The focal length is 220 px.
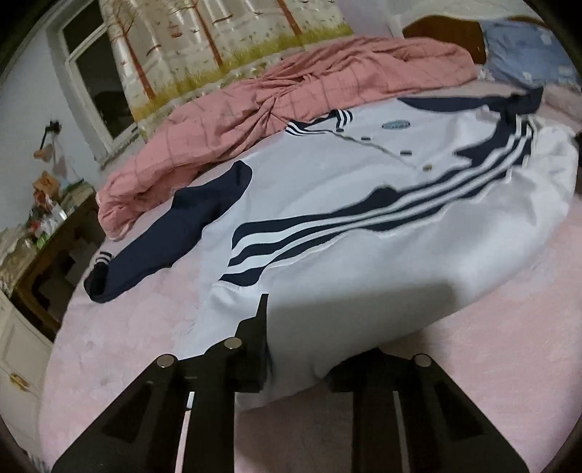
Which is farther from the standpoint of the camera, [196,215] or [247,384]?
[196,215]

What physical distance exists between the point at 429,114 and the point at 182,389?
561 mm

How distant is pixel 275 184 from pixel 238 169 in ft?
0.572

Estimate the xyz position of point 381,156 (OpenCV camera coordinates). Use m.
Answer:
(0.129, -0.120, 0.278)

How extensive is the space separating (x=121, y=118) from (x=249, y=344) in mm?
1738

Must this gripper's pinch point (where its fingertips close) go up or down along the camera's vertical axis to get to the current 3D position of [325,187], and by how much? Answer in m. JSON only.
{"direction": "up", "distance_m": 0.103}

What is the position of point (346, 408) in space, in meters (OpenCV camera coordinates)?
(0.030, 0.086, 0.090)

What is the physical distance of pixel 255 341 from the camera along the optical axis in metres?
0.083

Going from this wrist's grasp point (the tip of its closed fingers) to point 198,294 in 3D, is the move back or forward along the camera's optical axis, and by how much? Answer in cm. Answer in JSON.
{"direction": "forward", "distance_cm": 7.9}

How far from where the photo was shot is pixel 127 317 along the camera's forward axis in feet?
0.750

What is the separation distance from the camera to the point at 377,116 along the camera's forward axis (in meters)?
0.429

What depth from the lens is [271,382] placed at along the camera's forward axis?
0.083 m

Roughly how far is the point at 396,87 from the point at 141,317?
84.5 cm

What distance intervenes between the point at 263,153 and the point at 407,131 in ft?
1.038

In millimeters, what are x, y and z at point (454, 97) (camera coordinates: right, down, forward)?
(445, -392, 381)

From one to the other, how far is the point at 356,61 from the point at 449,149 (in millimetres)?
573

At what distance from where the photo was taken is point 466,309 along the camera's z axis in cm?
9.3

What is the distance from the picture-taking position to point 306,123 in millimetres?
603

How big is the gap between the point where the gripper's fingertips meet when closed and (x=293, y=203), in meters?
0.157

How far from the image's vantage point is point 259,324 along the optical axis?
9.4 centimetres

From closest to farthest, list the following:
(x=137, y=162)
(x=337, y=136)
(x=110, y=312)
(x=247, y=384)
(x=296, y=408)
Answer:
(x=247, y=384), (x=296, y=408), (x=110, y=312), (x=337, y=136), (x=137, y=162)

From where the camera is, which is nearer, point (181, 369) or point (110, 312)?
point (181, 369)

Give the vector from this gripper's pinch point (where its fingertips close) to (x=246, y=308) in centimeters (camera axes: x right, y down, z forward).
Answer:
(-3.1, 1.3, 2.5)

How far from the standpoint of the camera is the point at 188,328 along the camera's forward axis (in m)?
0.179

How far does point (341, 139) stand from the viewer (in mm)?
391

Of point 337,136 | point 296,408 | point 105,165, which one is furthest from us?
point 105,165

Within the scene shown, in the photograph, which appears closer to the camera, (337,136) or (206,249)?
(206,249)
